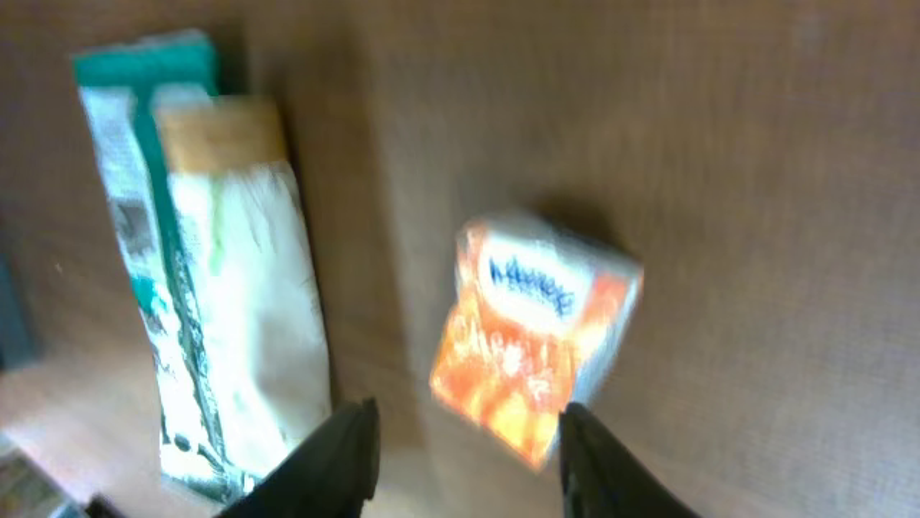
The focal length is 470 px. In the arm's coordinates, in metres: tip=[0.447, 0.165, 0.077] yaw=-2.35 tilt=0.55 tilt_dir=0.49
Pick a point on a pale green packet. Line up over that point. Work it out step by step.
Pale green packet: at (148, 74)
Going straight down, the gripper lands at: (554, 326)
Error right in the image ≈ -0.232 m
Error up in the image ≈ 0.086 m
Image right, in the arm's axes = (cos(yaw), sin(yaw)) = (cos(-2.35), sin(-2.35)) = (-0.703, -0.711)
Image up, in the arm's axes = (-sin(yaw), cos(yaw)) = (0.711, -0.703)
Move = error right × image right + error up × image up = -0.232 × (-0.703, -0.711) + 0.086 × (0.711, -0.703) = (0.224, 0.104) m
New position = tip + move = (0.447, 0.165) + (0.224, 0.104) = (0.671, 0.269) m
Length of the move = √(0.224² + 0.104²) = 0.247 m
Lined up to begin with (within 0.02 m)? 0.247 ≥ 0.02, so no
